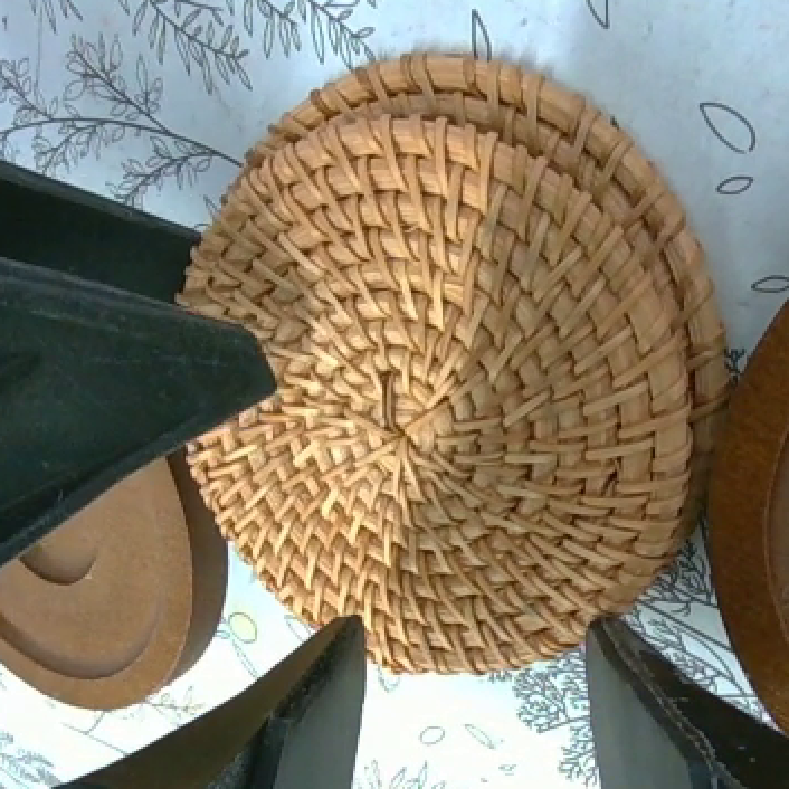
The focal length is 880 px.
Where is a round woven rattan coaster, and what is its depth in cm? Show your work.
Position in the image: (459, 472)
Edge pixels: (425, 121), (455, 672)
Size in pixels = √((455 − 425)² + (672 − 121)²) = 552 px
True size ≈ 9.3 cm
Depth = focal length × true size ÷ size in pixels = 880 × 9.3 ÷ 552 = 14.8 cm
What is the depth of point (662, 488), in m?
0.134
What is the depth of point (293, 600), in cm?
17.3
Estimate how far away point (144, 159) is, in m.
0.177
